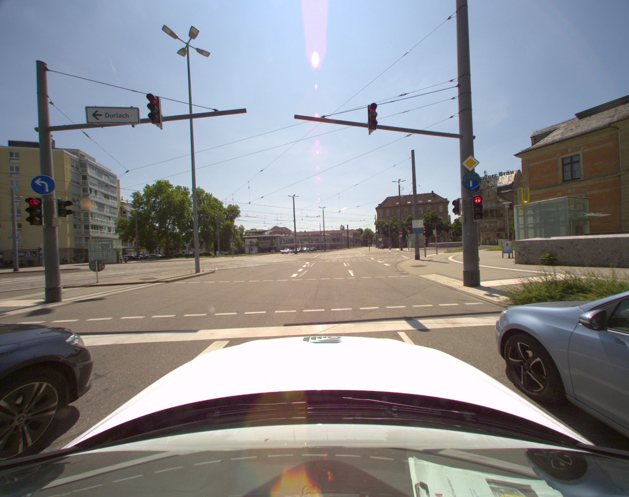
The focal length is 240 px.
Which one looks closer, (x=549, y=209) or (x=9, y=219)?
(x=549, y=209)

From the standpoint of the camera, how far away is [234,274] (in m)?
14.3

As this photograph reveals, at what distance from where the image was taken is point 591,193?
22135mm

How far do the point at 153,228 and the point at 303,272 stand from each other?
60.0 m

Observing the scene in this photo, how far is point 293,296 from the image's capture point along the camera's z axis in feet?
24.4

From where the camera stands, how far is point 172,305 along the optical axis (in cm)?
646

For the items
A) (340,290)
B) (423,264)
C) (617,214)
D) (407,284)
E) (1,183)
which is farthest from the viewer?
(1,183)

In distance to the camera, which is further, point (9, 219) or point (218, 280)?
point (9, 219)

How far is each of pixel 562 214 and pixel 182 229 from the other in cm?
6832

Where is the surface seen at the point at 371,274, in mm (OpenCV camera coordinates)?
(2882, 1493, 12860)

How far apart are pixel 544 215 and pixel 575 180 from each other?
9706 mm

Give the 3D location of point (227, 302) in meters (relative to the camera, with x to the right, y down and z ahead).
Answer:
(-2.62, 1.56, 6.76)

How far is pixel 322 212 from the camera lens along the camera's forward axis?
77193mm

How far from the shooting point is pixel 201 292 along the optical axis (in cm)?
854

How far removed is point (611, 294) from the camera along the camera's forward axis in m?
1.79

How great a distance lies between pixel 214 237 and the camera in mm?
69995

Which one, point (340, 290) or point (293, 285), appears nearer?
point (340, 290)

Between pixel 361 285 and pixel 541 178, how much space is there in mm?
28687

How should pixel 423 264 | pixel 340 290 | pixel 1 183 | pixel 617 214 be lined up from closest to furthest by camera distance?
pixel 340 290
pixel 423 264
pixel 617 214
pixel 1 183

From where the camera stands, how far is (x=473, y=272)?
38.2 feet

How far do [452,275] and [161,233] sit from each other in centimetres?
6671

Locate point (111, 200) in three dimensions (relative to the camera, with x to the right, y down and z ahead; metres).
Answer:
(-53.56, -11.94, 60.79)

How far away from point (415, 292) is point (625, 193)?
26.5 m
